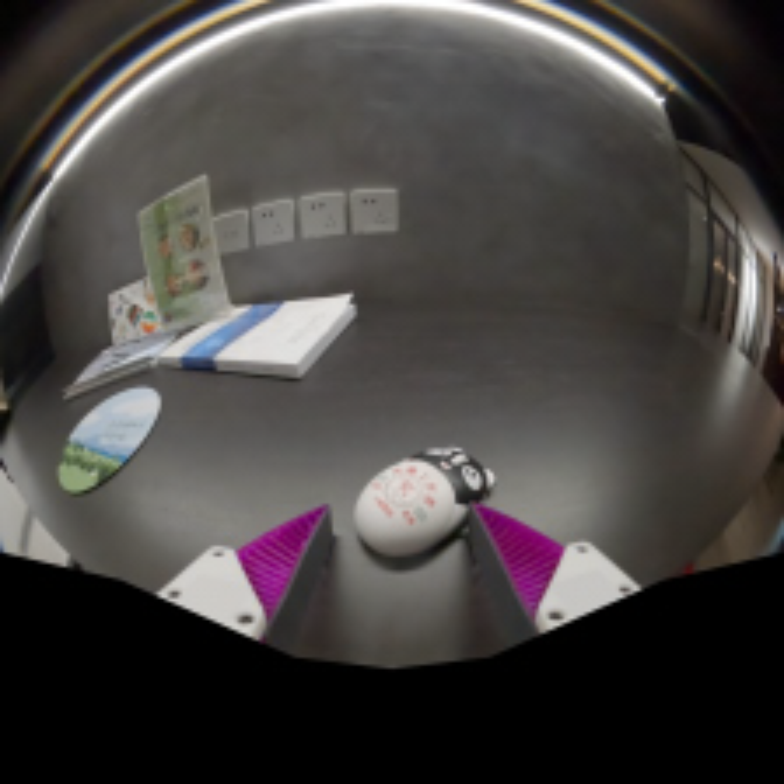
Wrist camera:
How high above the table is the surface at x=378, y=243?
approx. 5.0 inches
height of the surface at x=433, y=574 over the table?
approx. 0.0 inches
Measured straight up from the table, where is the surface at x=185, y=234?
approx. 8.6 inches
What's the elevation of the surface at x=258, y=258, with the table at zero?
approx. 4.8 inches
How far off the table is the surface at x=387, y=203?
approx. 8.2 inches
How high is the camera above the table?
approx. 7.1 inches
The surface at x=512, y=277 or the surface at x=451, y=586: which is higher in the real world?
the surface at x=512, y=277
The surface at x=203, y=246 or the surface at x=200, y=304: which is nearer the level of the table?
the surface at x=200, y=304
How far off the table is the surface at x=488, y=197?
approx. 9.0 inches
